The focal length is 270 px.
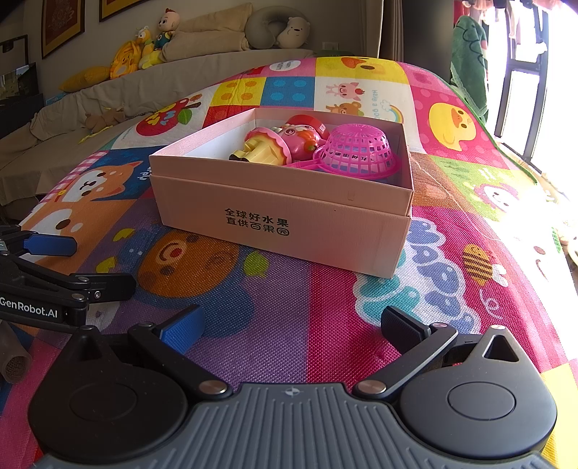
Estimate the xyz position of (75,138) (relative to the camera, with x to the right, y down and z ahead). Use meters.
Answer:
(-1.206, -0.587, 1.045)

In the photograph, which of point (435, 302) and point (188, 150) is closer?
point (435, 302)

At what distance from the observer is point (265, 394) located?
5.3 centimetres

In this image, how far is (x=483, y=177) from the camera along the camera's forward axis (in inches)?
14.11

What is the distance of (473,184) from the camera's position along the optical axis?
0.332 metres

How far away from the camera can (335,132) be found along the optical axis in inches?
9.06

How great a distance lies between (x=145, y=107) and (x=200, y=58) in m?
0.423

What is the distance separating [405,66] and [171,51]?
3.920 ft

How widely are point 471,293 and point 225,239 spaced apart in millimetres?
195

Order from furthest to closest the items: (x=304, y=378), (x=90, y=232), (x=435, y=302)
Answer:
(x=90, y=232) → (x=435, y=302) → (x=304, y=378)

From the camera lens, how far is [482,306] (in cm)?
15.7

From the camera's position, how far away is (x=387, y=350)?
13.8 centimetres

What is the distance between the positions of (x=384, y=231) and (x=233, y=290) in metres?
0.104

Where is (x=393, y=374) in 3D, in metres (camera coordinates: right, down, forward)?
(0.026, 0.034, 0.060)

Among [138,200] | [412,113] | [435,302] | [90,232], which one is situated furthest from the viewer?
[412,113]

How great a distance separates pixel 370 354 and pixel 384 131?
0.873ft

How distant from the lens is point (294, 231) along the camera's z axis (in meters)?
0.182

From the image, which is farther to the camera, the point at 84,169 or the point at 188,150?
the point at 84,169

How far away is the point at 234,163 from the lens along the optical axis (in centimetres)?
16.9

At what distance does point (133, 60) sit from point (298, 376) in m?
1.855

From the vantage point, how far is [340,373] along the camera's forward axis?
0.129 metres

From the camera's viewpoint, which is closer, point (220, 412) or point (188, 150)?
point (220, 412)

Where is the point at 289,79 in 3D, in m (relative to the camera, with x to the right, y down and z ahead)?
(-0.006, -0.341, 0.485)
